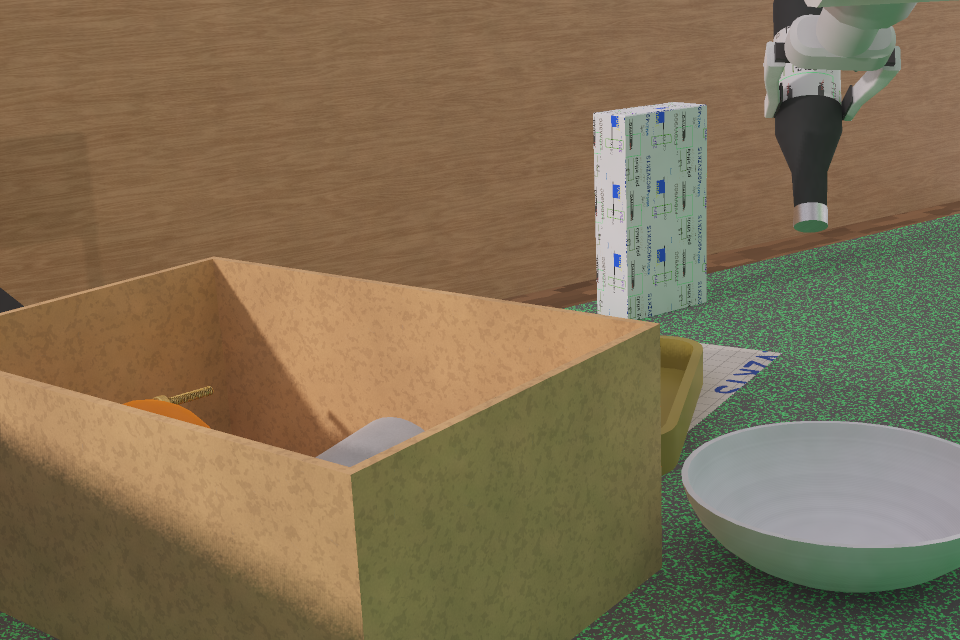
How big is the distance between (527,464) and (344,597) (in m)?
0.098

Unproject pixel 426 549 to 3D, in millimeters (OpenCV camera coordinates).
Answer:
(-19, 81, 440)

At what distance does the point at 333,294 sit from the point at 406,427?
121 millimetres

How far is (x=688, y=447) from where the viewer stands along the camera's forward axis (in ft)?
2.394

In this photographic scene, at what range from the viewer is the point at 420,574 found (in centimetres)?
43.9

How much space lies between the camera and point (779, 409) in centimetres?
78.3

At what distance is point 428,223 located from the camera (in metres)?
3.996

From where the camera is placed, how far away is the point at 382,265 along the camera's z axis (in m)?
3.934

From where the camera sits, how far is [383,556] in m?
0.421

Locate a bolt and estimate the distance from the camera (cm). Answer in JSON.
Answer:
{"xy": [187, 396], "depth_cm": 64.3}

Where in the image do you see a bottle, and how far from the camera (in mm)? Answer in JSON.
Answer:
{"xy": [807, 124], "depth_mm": 1118}

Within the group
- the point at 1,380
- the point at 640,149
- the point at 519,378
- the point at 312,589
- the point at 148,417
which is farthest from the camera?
the point at 640,149

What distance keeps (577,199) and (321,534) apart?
3.937 metres

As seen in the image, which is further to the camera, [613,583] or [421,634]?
[613,583]

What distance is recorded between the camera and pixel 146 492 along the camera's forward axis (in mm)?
478

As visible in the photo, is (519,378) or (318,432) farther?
(318,432)

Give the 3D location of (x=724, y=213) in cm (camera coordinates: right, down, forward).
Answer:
(92.6, -40.3, 470.4)

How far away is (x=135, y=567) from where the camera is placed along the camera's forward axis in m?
0.495

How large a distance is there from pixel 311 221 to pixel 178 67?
0.608 meters
